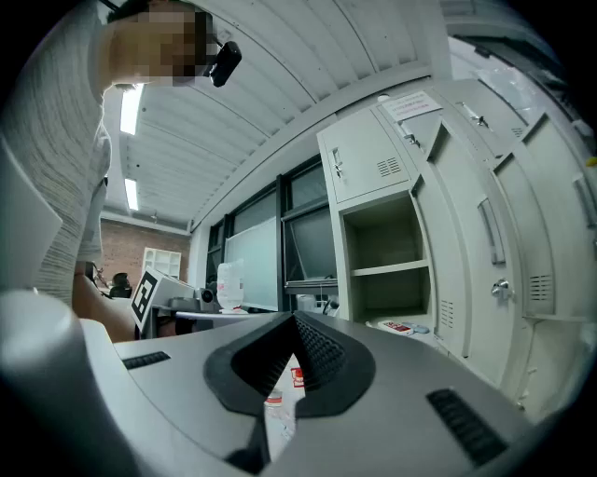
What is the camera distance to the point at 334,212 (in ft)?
1.627

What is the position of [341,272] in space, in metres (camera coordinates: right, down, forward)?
(0.142, 0.110, 0.445)

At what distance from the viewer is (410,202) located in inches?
16.00

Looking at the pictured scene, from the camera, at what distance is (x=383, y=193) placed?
0.387 metres

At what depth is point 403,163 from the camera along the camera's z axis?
0.347 metres

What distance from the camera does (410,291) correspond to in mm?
552

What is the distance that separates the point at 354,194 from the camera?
1.478 ft

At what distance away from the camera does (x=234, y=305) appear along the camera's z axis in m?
1.410

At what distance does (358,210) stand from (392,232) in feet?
0.888

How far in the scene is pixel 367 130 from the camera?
0.436m

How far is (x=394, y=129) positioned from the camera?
36.7cm

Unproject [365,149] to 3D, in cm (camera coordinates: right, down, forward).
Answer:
(24.5, -33.1, 44.0)

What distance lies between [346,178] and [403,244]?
15.80 inches

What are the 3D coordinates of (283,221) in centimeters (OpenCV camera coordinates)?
(-17.7, -20.3, 158.9)
